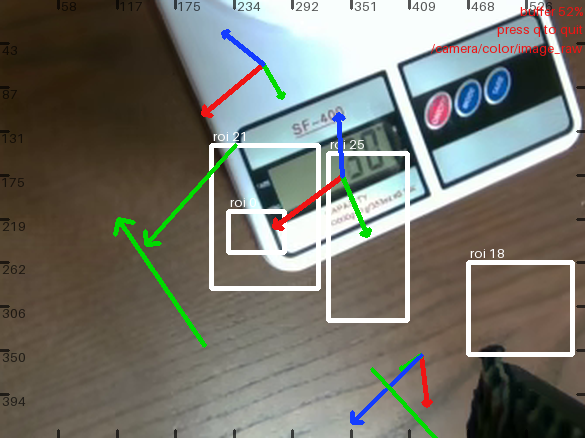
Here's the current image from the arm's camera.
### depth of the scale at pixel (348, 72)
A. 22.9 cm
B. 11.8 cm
A. 22.9 cm

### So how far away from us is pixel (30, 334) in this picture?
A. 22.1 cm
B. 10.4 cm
A. 22.1 cm

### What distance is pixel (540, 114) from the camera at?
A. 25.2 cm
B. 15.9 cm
A. 25.2 cm

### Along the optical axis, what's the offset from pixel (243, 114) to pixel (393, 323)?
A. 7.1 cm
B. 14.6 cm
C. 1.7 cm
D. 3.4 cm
D. 3.4 cm

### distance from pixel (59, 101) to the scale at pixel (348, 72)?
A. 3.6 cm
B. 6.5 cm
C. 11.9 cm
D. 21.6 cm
C. 11.9 cm

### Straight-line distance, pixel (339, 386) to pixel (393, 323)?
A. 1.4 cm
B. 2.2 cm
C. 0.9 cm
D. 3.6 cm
D. 3.6 cm

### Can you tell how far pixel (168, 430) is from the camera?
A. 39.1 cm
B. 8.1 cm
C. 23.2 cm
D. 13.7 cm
C. 23.2 cm

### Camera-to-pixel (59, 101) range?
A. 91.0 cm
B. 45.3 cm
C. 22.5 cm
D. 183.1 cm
C. 22.5 cm

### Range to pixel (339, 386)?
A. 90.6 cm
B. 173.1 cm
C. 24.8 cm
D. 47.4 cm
C. 24.8 cm

